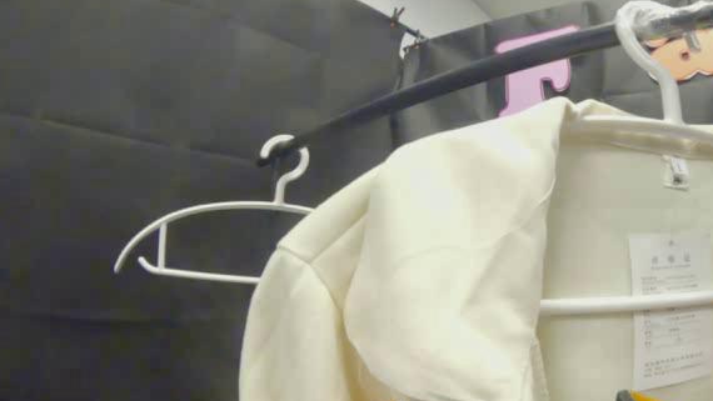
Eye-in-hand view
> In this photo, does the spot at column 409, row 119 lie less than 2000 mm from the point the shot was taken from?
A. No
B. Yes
B. Yes
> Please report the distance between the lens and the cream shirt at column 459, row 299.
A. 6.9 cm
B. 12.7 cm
B. 12.7 cm
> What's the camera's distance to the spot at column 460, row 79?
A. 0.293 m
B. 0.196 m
A. 0.293 m
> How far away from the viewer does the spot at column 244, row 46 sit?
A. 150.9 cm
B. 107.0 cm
B. 107.0 cm
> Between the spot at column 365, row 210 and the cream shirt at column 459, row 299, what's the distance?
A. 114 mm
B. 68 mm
B. 68 mm
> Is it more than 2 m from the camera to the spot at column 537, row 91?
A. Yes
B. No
B. No
